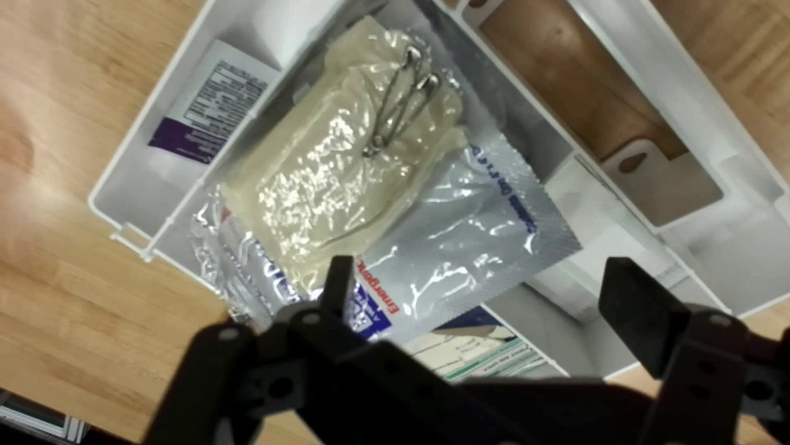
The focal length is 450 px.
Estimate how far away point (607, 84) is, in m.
0.18
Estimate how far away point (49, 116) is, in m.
0.22
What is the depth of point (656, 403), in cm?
7.7
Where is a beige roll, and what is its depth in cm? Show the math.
Position in the image: (332, 160)
Opposite edges: (261, 243), (430, 60)
Span in the image = √((430 - 261)² + (243 - 60)²) = 249 px
Actual span ≈ 9.6 cm
Depth = focal length × actual span / span in the image = 450 × 9.6 / 249 = 17.3 cm
